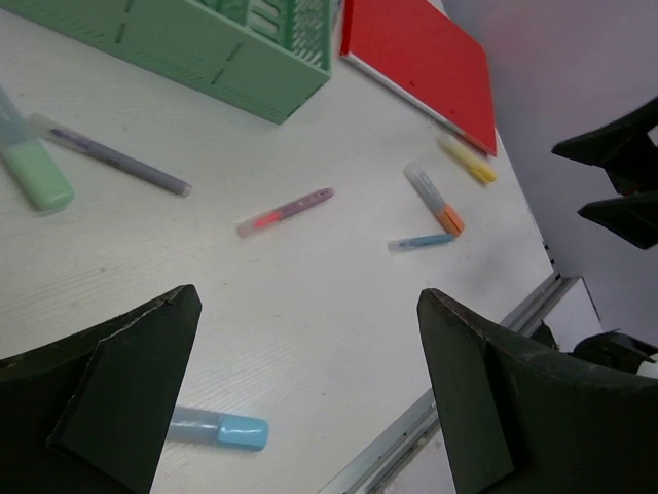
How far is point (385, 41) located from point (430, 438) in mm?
501

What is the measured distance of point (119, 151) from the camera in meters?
0.32

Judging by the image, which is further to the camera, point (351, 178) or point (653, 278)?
point (653, 278)

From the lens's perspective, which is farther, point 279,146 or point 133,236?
point 279,146

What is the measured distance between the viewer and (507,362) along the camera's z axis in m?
0.08

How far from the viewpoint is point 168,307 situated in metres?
0.12

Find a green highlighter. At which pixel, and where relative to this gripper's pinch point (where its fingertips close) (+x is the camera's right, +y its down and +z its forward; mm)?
(35, 170), offset (-188, -71, 120)

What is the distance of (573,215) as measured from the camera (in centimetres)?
72.6

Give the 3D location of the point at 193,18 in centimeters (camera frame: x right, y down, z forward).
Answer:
(-9.5, -17.3, 29.7)

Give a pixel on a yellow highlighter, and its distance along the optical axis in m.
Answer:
(468, 162), 0.610 m

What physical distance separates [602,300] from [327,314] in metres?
0.62

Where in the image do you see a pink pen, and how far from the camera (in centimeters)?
(285, 212), 39.1 centimeters

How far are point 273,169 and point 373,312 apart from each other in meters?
0.18

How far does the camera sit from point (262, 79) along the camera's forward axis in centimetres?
35.8

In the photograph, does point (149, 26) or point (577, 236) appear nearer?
point (149, 26)

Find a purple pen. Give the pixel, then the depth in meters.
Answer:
(109, 153), 0.307 meters

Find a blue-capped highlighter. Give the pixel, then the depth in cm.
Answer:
(219, 428), 30.2 cm

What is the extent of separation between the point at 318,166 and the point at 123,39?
211 mm

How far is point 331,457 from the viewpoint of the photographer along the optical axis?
368mm

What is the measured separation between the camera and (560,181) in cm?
72.1

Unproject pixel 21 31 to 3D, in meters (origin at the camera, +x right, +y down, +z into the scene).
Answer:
(-0.223, -0.163, 0.297)

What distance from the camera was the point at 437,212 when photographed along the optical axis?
21.22 inches
